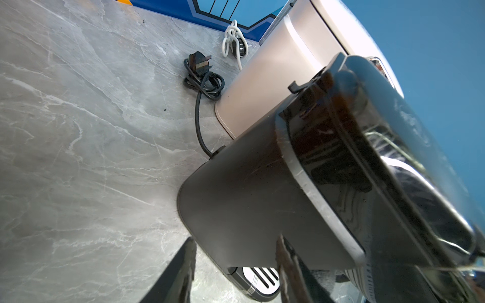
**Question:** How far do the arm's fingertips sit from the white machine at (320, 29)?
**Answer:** about 232 millimetres

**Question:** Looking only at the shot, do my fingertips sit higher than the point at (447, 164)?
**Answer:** no

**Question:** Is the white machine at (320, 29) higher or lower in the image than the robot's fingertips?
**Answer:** higher

